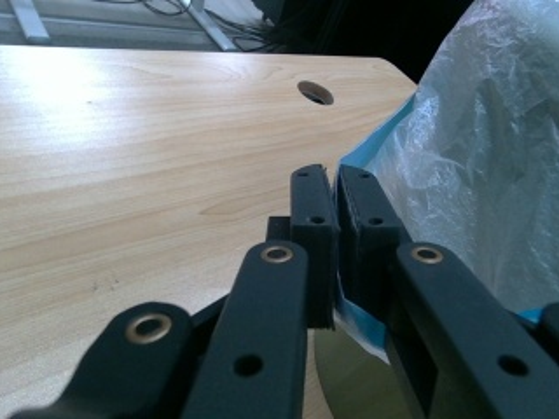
hey which is further back, the surface at (428, 254) or the surface at (112, 117)
The surface at (112, 117).
hey which is further back, the surface at (331, 25) or the surface at (233, 95)
The surface at (331, 25).
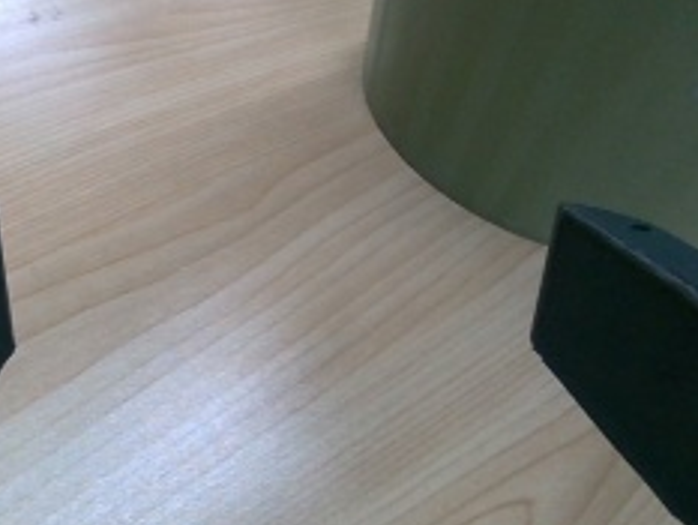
hey which is further back, the surface at (483, 184) or the surface at (594, 256)
The surface at (483, 184).
hey which is further back, the surface at (648, 265) or the surface at (360, 223)
The surface at (360, 223).
